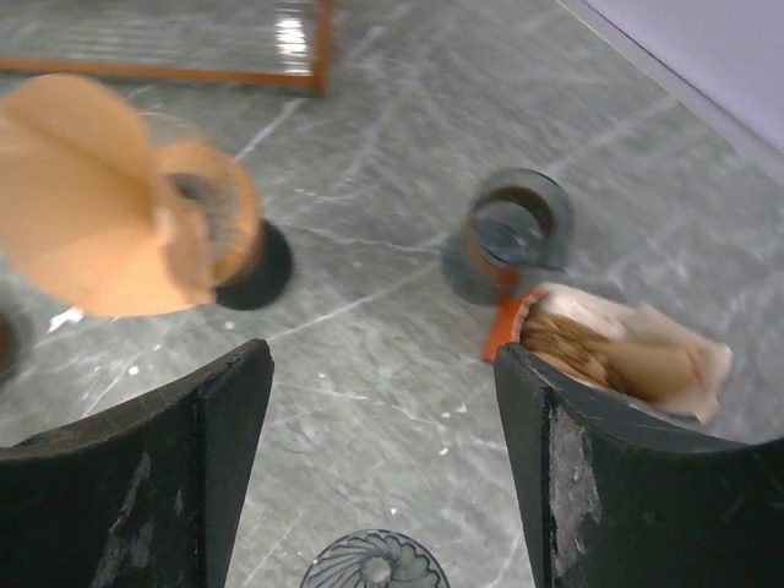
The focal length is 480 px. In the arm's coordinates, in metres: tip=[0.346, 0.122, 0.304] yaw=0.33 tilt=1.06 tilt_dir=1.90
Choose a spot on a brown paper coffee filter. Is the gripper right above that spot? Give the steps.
Brown paper coffee filter: pixel (88, 199)
Going straight down, the gripper lands at: (395, 367)
Gap right in the image ~ -0.161 m
Gap up in the image ~ 0.082 m
Image right, in the arm's axes = (cos(yaw), sin(yaw)) = (cos(0.33), sin(0.33)) = (0.946, 0.324)
Image up, in the arm's axes = (-sin(yaw), cos(yaw)) = (-0.324, 0.946)
Move = gap right * image right + gap up * image up = -0.161 * (0.946, 0.324) + 0.082 * (-0.324, 0.946) = (-0.179, 0.025) m
Target = tip + move = (0.346, 0.122) + (-0.179, 0.025) = (0.167, 0.147) m
Distance to move = sqrt((-0.179)**2 + 0.025**2) = 0.181 m
Lined up (within 0.02 m)? 0.181 >= 0.02, so no
